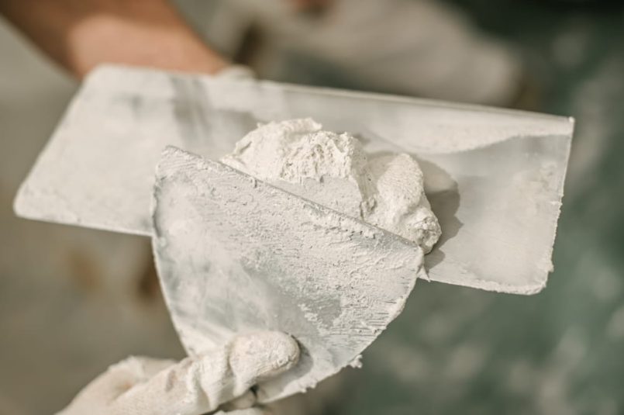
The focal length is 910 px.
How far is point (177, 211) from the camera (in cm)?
47.3
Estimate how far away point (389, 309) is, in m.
0.45
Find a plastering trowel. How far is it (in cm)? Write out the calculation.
Position in the image: (271, 233)
Endpoints: (27, 183), (554, 229)
Span in the image = sqrt((554 - 27)**2 + (229 - 183)**2) = 529 px
Actual span ~ 28.1 cm
Distance from the camera = focal length * actual span / span in the image = 910 * 28.1 / 529 = 48.3 cm
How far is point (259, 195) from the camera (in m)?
0.45
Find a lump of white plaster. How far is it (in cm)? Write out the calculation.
Position in the image: (340, 175)
Endpoints: (244, 136), (436, 219)
Span in the image = sqrt((436 - 244)**2 + (219 - 136)**2) = 209 px
Actual span ~ 10.4 cm
Distance from the camera = focal length * actual span / span in the image = 910 * 10.4 / 209 = 45.3 cm
